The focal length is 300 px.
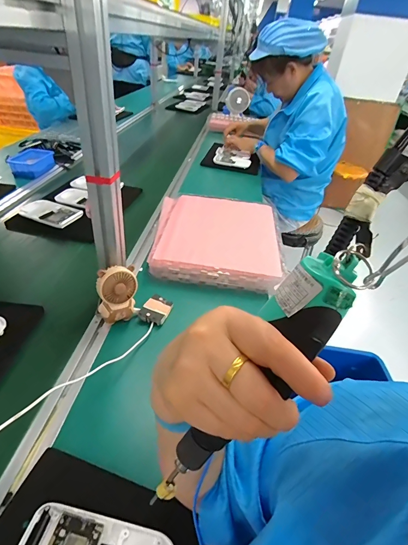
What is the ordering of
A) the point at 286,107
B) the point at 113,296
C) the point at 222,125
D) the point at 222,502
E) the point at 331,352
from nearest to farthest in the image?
1. the point at 222,502
2. the point at 113,296
3. the point at 331,352
4. the point at 286,107
5. the point at 222,125

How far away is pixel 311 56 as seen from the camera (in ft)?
3.441

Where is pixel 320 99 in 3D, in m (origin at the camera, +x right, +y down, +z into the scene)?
(0.400, -0.594, 1.031)

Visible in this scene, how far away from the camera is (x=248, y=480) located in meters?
0.279

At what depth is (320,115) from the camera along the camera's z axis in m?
1.039

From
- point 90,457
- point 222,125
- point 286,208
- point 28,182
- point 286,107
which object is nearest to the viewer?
point 90,457

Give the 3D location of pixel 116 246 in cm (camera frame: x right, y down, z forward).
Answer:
(-15.3, -4.5, 53.0)

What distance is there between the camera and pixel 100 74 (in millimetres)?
377

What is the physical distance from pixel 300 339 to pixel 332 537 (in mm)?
138

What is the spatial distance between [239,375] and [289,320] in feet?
0.137

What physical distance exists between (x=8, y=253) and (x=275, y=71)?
106.1cm

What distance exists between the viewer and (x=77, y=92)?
38.7 cm

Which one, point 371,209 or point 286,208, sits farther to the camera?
point 286,208

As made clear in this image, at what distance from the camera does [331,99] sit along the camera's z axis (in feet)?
3.337

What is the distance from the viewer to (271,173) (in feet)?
3.999

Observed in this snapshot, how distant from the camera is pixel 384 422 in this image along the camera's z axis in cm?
21.3

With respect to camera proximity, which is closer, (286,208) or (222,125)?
(286,208)

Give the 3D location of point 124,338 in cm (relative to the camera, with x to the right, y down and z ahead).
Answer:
(-14.2, 11.7, 54.2)

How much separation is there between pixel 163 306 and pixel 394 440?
1.475ft

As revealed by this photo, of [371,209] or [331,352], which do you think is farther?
[331,352]

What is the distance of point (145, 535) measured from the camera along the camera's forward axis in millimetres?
321

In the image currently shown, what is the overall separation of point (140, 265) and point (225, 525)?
1.706 feet

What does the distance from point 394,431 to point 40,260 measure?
0.701m
